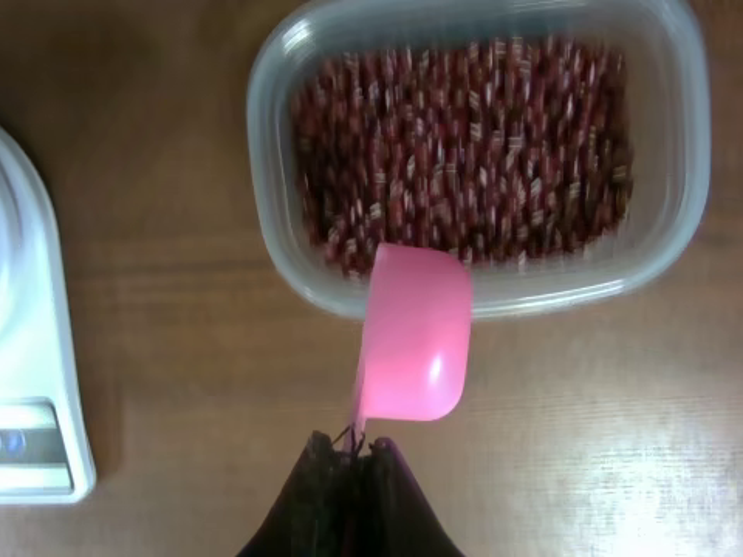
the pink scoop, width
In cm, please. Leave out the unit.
2.2
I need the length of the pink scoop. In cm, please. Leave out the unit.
3.8
